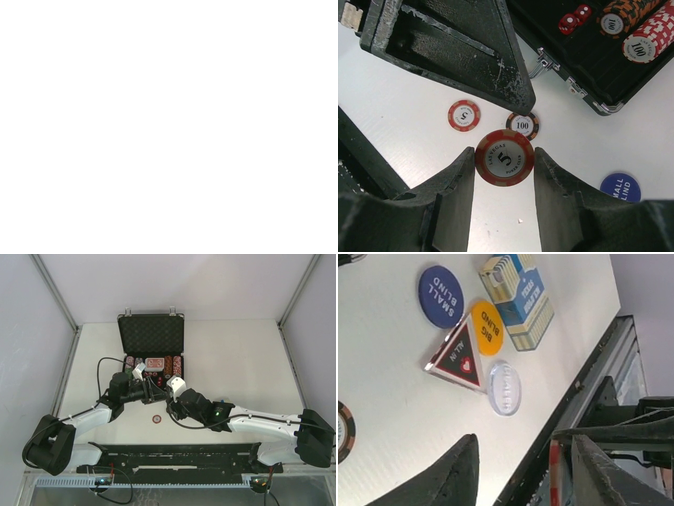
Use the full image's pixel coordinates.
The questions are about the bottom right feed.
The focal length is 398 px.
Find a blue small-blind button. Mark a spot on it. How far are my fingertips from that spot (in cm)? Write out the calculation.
Where the fingertips would meet: pixel (524, 441), depth: about 14.9 cm
Blue small-blind button: pixel (441, 296), depth: about 30.8 cm
Ahead = object depth - fingertip depth = 30.8 - 14.9 = 15.9 cm
Right of the fingertips: about -6.6 cm
Down from the fingertips: about -9.4 cm
Total distance = sqrt(ahead^2 + right^2 + down^2) = sqrt(15.9^2 + (-6.6)^2 + (-9.4)^2) = 19.6 cm
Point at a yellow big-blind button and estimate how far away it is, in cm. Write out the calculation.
Pixel: (487, 327)
Edges: (482, 301), (494, 355)
Span in the image = sqrt((494 - 482)^2 + (355 - 301)^2) = 55 px
Actual span: about 4.9 cm
Depth = focal length * actual span / span in the image = 398 * 4.9 / 55 = 35.5 cm
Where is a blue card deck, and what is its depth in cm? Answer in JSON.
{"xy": [516, 293], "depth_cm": 37.1}
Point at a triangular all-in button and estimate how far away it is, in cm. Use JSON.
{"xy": [455, 355], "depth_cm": 31.9}
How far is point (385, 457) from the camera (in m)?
0.258
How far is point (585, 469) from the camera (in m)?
0.109
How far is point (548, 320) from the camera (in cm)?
42.9
